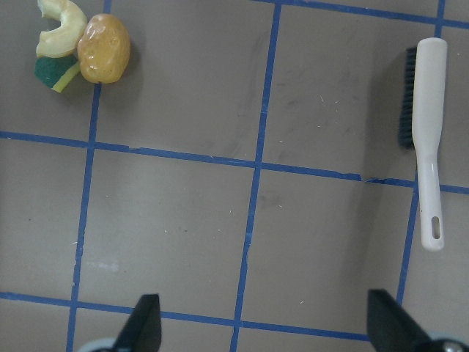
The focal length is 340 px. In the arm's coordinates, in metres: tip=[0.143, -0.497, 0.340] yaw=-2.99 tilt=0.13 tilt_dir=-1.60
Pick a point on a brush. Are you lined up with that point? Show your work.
Brush: at (421, 122)
Where the gripper would land: (241, 220)
Offset right in the picture ≈ 0.235 m
Offset up in the picture ≈ 0.129 m
Picture right, in the arm's axes = (cos(yaw), sin(yaw)) = (cos(-2.99), sin(-2.99)) = (-0.989, -0.151)
Picture up, in the arm's axes = (-sin(yaw), cos(yaw)) = (0.151, -0.989)
Move = offset right × picture right + offset up × picture up = 0.235 × (-0.989, -0.151) + 0.129 × (0.151, -0.989) = (-0.213, -0.163) m
New position = tip + move = (0.143, -0.497) + (-0.213, -0.163) = (-0.070, -0.660) m
Distance to move = √((-0.213)² + (-0.163)²) = 0.268 m
Lined up (within 0.02 m)? 0.268 ≥ 0.02, so no
